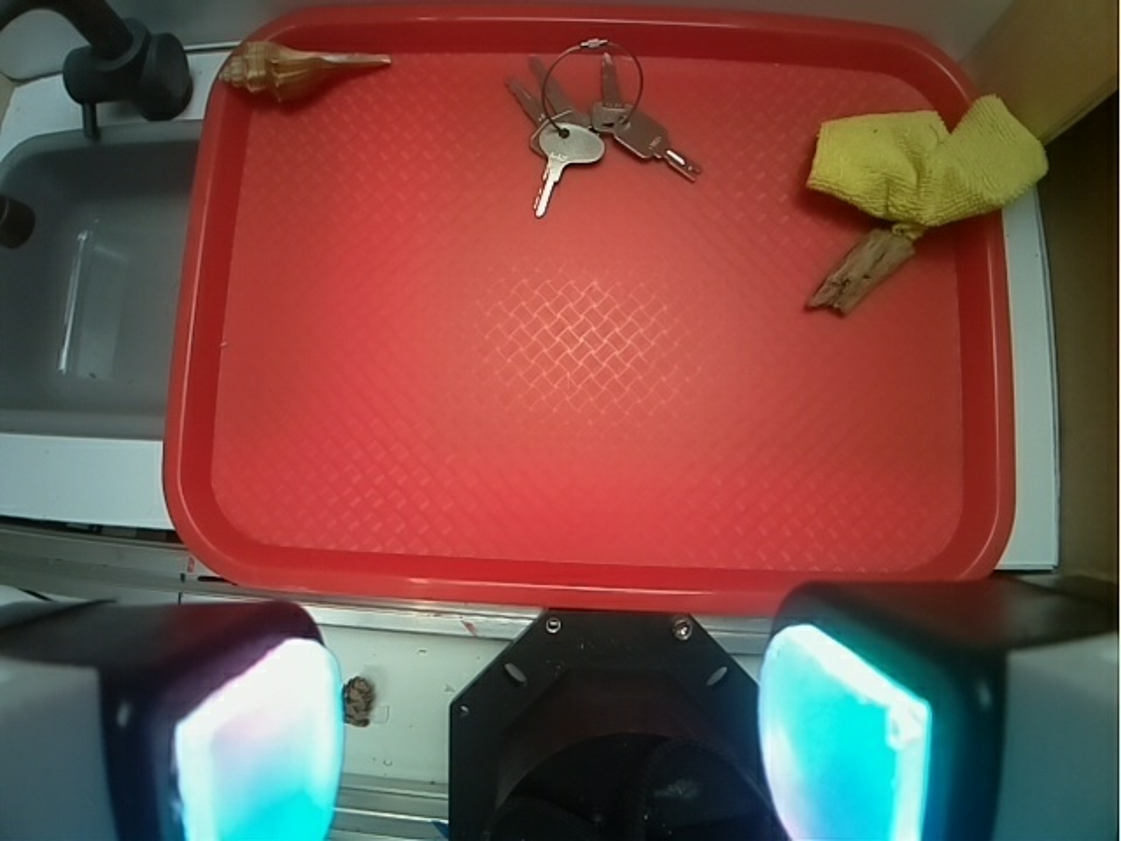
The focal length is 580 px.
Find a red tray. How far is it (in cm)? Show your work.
Location: (578, 454)
Edge pixels: (183, 292), (1008, 321)
Apparent size = √((1008 − 183)² + (321 − 292)²) = 826 px
True size ≈ 40.9 cm
Depth = focal length × true size ÷ apparent size = 580 × 40.9 ÷ 826 = 28.7 cm
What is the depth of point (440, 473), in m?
0.281
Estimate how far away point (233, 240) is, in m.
0.295
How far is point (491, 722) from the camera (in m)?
0.258
